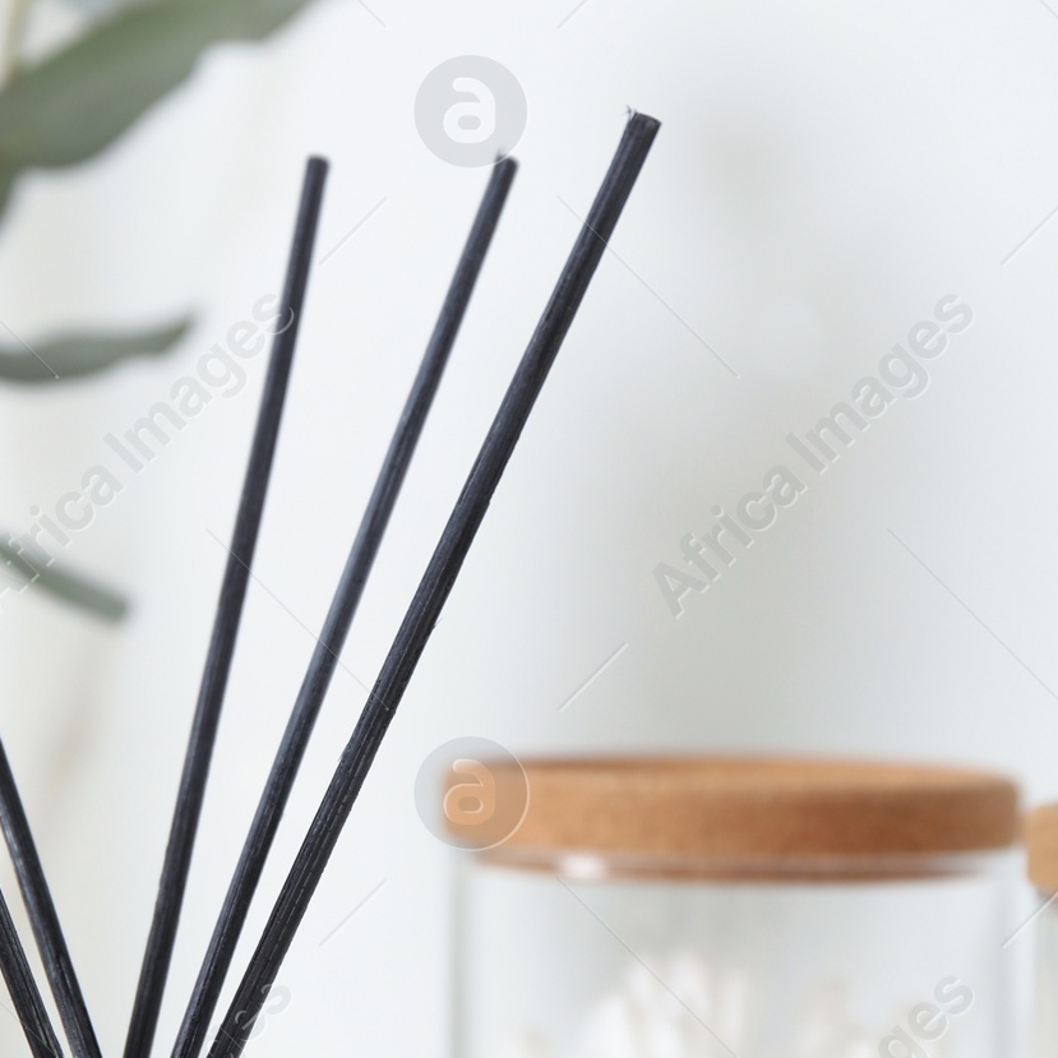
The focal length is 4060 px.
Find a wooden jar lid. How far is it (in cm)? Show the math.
Pixel: (756, 813)
Edges: (493, 849), (1012, 813)
Span in the image = √((1012 − 493)² + (849 − 813)²) = 520 px
Real span ≈ 7.9 cm
Distance from the camera = focal length × real span ÷ span in the image = 4060 × 7.9 ÷ 520 = 61.7 cm
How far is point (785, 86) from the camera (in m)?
0.712
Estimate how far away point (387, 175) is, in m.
0.759
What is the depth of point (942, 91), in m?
0.694
